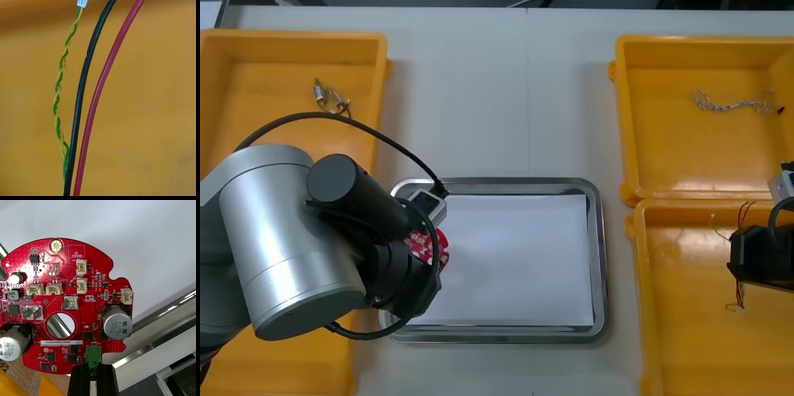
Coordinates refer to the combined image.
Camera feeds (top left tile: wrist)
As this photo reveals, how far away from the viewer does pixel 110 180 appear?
213 millimetres

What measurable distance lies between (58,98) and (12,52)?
41 millimetres

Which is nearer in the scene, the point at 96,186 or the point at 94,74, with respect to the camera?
the point at 94,74

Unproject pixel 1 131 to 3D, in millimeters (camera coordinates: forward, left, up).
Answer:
(204, 66, -23)

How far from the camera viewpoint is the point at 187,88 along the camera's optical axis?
196mm

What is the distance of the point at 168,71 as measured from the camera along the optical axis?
193mm

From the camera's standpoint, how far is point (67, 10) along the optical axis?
18.2 cm

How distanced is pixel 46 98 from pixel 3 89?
2.9 centimetres

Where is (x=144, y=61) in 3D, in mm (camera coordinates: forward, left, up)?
(191, -28, 23)

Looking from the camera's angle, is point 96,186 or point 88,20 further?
point 96,186

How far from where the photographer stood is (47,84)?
0.195 m

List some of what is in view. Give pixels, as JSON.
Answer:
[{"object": "black cable", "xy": [88, 59]}, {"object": "red cable", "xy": [108, 61]}]

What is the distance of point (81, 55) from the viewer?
0.623ft

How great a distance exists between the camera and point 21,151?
208mm

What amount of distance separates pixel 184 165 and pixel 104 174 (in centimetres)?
5.4

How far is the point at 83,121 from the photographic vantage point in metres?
0.202

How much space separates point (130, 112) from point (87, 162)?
1.81 inches
